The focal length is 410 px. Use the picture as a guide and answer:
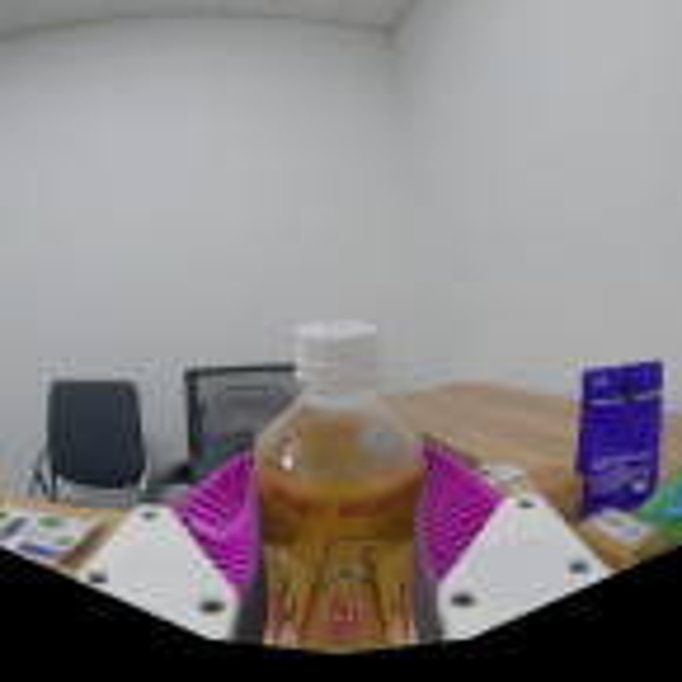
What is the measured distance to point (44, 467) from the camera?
1.173 m

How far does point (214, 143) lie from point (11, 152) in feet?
3.261

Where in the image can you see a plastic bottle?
[336, 486]

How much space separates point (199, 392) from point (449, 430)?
2.539 ft

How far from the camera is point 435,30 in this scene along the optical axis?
4.561ft

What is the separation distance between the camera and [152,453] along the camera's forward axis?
1.495 m

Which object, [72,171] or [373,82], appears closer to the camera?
[72,171]

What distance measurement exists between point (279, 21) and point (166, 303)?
1.528 meters

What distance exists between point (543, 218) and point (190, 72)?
160.8cm

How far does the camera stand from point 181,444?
153.2 centimetres

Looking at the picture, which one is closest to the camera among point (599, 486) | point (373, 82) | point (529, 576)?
point (529, 576)

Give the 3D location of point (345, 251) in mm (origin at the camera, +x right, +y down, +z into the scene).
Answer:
(20, -381, 1736)

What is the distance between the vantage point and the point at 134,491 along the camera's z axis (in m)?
1.472

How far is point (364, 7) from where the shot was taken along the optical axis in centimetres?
157.3

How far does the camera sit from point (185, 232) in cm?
152.2

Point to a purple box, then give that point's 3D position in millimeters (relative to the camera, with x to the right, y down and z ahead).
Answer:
(623, 425), at (340, 117, 405)

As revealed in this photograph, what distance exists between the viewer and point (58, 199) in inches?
52.51

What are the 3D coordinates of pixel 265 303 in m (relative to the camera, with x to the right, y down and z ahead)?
(-0.303, -0.147, 1.632)

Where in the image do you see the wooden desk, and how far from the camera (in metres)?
(519,430), 0.848 metres

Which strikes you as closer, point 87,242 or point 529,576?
point 529,576
